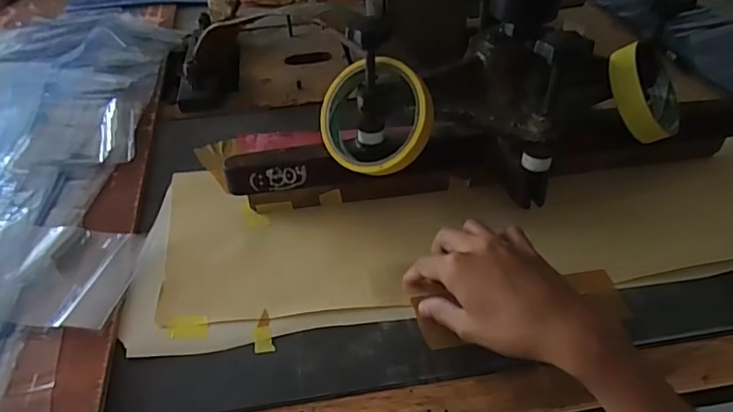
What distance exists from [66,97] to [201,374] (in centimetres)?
42.5

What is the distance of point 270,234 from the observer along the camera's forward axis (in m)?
0.438

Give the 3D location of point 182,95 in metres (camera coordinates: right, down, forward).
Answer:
(-0.232, -0.139, 0.636)

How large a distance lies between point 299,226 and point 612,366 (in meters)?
0.270

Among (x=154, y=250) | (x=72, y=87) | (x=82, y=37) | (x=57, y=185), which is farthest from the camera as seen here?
(x=82, y=37)

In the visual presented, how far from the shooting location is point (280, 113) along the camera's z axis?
61.8cm

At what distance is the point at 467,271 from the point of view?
30.9 cm

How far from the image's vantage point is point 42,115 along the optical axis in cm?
56.6

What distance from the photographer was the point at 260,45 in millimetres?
793

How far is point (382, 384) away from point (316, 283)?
0.330 feet

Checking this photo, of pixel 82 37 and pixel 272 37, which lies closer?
pixel 82 37

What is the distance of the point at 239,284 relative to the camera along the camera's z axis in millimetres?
393

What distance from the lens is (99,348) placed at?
345 millimetres

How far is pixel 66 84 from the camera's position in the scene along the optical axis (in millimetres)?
608

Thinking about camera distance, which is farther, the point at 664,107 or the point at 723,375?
the point at 664,107

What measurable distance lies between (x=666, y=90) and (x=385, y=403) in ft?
1.194

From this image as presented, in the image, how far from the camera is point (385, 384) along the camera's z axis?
327 mm

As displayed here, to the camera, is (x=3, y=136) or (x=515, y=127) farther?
(x=3, y=136)

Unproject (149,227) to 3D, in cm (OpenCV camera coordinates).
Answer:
(-19.6, 2.0, 45.2)

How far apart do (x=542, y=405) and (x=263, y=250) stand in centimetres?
24.0

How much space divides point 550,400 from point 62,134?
0.535 m

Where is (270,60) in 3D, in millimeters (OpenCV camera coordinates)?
(-141, -212, 746)

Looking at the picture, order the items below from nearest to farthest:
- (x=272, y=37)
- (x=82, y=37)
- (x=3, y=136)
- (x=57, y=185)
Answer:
(x=57, y=185)
(x=3, y=136)
(x=82, y=37)
(x=272, y=37)
